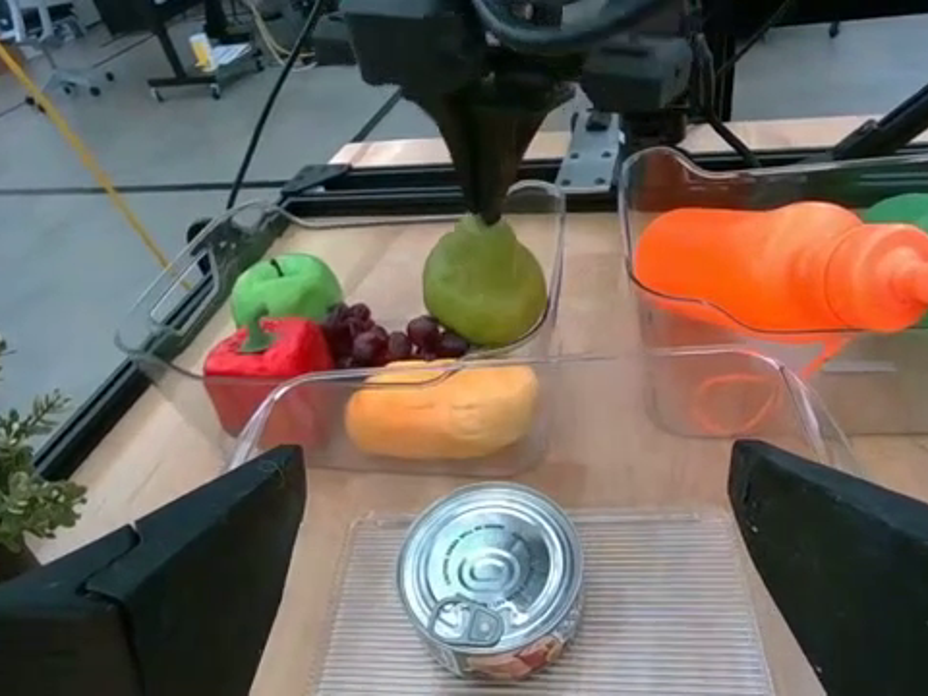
If a person looks straight into the lens, is the yellow fruit at column 457, row 416 on their right side relative to the green apple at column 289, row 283? -> no
Which horizontal direction in the image must a gripper holding the yellow fruit at column 457, row 416 go to deliver it to the green apple, left or right? -> left
Which side of the image centre is crowded by the red pepper at column 275, row 348, left or right? -> left
Rotate this image 180 degrees: would the green apple then appear lower than the yellow fruit at column 457, row 416? -> yes
If the image is split into two equal columns numbered 0 and 1 from the right, which holds the red pepper at column 275, row 348, column 1 or column 0? -> column 1
Rotating the picture 90 degrees counterclockwise, which would sit farther left, the yellow fruit at column 457, row 416 or the green apple? -> the green apple
